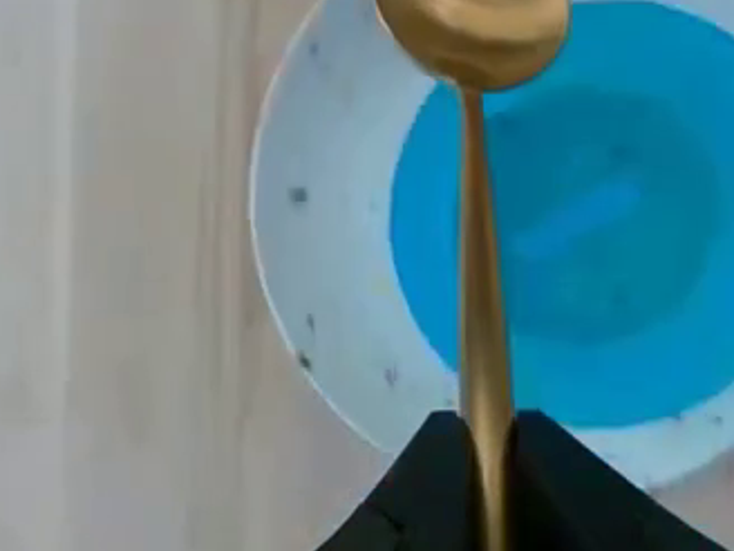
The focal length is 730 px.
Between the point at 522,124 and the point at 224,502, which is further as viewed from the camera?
the point at 224,502

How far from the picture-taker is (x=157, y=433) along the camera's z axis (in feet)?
0.871

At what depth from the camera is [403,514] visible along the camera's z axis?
7.0 centimetres

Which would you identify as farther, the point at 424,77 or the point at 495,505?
the point at 424,77

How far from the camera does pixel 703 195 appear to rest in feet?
0.720

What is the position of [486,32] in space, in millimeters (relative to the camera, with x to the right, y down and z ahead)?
(19, -37, 113)

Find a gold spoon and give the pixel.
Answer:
[471,5]

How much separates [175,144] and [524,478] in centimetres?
19.6

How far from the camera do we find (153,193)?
251mm

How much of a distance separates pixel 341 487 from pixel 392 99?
0.134 m

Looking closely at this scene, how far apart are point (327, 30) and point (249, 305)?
93 millimetres

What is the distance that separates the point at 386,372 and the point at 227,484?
7.4cm

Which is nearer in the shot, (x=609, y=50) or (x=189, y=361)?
(x=609, y=50)

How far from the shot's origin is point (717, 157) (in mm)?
217

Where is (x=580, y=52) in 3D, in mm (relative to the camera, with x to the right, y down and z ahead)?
(65, -68, 220)

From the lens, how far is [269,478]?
0.261 metres

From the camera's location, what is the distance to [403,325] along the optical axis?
9.56 inches

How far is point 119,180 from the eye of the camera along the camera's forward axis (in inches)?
9.95
